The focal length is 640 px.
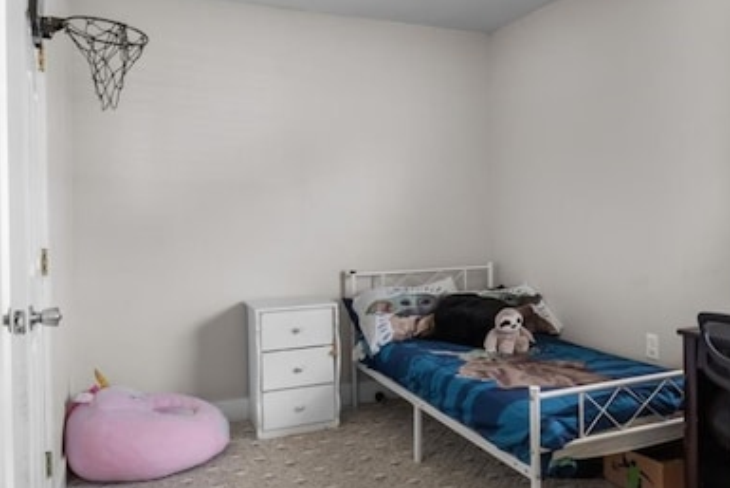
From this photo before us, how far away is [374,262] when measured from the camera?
4.24 meters

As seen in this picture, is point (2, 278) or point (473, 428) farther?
point (473, 428)

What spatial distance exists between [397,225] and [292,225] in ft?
2.34

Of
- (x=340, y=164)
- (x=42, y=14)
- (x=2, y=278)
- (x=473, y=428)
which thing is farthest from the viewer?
(x=340, y=164)

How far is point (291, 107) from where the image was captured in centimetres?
401

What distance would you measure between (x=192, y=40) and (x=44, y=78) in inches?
56.4

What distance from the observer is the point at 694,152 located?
9.13 feet

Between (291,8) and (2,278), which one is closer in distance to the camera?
(2,278)

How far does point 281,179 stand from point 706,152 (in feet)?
7.89

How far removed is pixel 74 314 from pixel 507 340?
2.28 m

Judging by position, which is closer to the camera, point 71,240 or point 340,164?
point 71,240

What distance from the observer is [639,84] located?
3084 millimetres

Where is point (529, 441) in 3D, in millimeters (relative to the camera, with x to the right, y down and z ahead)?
(590, 699, 2259)

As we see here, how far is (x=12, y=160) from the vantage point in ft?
6.06

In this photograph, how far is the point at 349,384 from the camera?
13.8 feet

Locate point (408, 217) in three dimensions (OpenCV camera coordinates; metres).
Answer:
(0.30, -0.18, 4.32)

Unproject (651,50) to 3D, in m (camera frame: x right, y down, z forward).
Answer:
(1.41, -0.95, 3.00)

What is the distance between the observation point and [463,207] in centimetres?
445

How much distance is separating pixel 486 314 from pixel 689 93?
4.97 feet

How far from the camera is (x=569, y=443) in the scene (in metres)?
2.27

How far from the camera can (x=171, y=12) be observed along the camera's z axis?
3.74 m

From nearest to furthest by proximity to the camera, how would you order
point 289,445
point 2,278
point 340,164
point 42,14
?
1. point 2,278
2. point 42,14
3. point 289,445
4. point 340,164

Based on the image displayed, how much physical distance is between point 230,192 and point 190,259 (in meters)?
0.45
